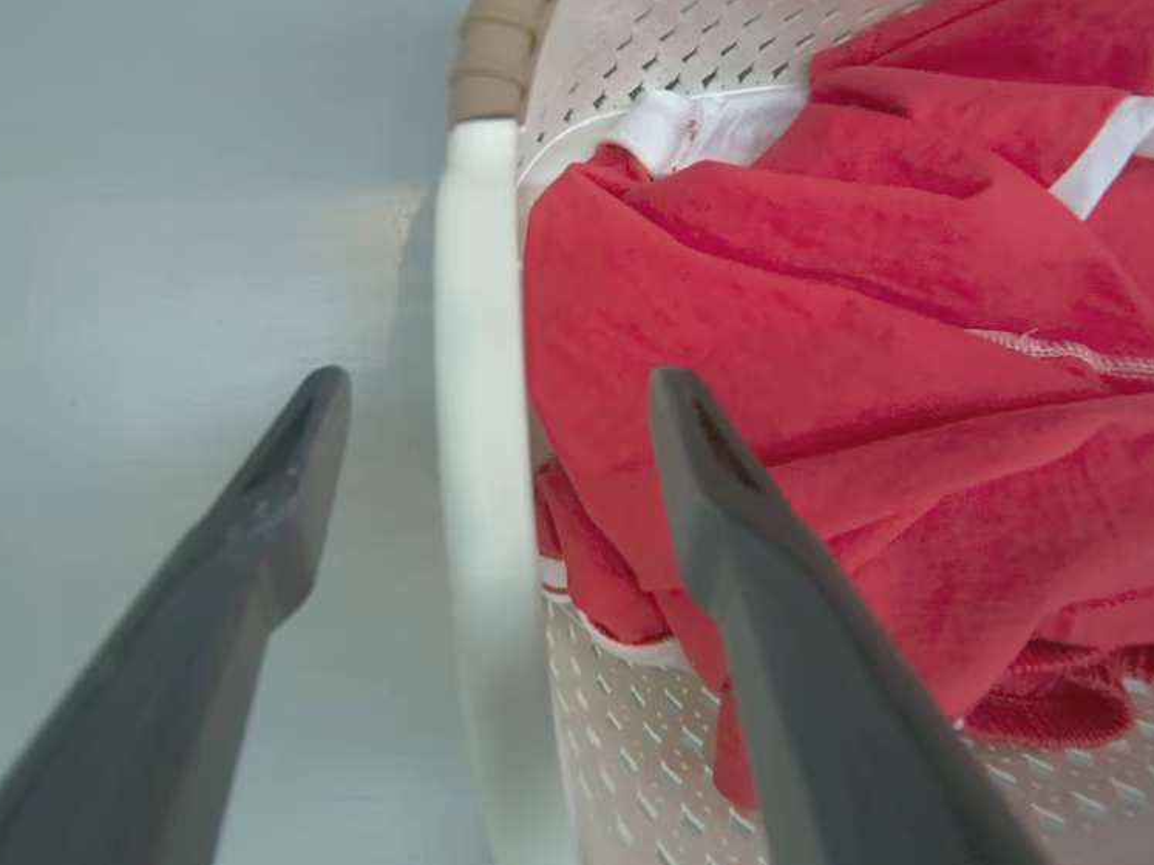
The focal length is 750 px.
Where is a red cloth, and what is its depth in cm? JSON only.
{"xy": [1040, 488], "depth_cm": 15.0}
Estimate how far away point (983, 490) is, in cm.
15.1
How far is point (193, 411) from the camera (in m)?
0.233
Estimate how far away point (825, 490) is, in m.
0.147
